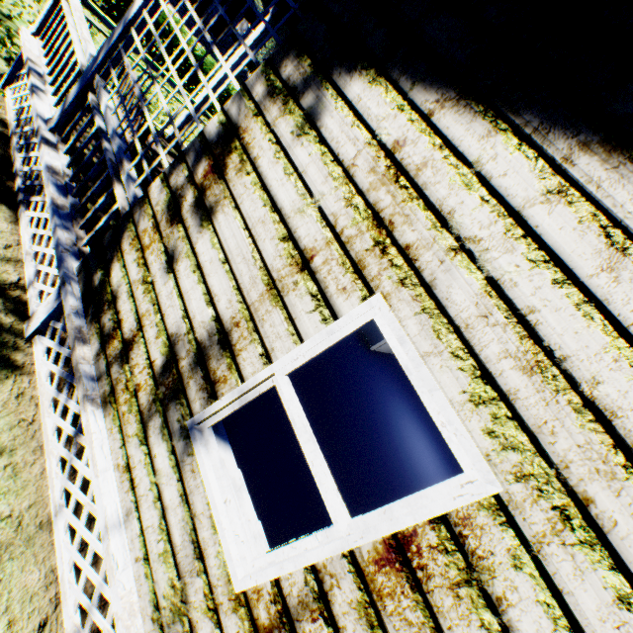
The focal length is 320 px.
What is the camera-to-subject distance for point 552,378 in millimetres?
1312

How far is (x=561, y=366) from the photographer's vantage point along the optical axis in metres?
1.30

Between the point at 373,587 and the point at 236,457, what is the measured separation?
2.52 meters

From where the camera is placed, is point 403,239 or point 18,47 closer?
point 403,239

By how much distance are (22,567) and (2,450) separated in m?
0.99

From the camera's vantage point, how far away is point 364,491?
5.59 meters

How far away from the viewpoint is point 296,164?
2.12m

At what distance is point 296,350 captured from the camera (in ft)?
6.18

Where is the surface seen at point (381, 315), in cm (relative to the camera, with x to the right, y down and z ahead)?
(34, -1, 168)

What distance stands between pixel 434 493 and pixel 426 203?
55.9 inches

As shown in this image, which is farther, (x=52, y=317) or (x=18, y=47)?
(x=18, y=47)

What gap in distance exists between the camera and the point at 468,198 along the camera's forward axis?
1578 mm

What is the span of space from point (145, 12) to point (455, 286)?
4.62 metres

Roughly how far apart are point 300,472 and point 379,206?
3.93 m

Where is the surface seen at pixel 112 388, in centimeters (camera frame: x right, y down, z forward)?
(-172, 60, 267)

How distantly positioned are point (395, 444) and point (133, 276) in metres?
7.44

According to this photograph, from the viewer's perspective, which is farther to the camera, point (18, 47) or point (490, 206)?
point (18, 47)

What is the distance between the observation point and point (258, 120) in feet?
7.73

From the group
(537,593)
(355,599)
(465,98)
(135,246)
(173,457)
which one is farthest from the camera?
(135,246)

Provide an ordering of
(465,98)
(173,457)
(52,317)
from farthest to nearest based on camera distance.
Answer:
(52,317), (173,457), (465,98)

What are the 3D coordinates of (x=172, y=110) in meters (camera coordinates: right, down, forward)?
(-5.45, -7.81, 11.98)

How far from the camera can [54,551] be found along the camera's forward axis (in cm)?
278

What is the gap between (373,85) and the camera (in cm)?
194
